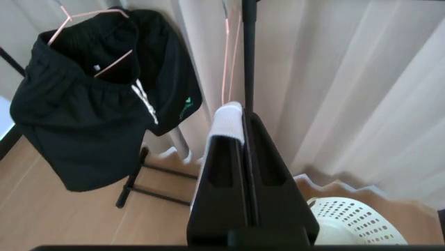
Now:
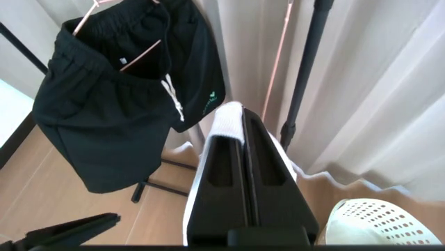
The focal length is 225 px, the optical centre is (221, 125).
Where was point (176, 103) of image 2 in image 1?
[149, 107]
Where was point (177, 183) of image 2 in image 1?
[161, 188]
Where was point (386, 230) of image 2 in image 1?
[358, 228]
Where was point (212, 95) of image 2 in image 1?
[188, 100]
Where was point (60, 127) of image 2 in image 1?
[36, 126]
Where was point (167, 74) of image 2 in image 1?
[137, 80]
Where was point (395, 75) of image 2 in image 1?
[345, 79]
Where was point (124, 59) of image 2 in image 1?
[97, 66]
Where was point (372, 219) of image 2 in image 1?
[345, 219]
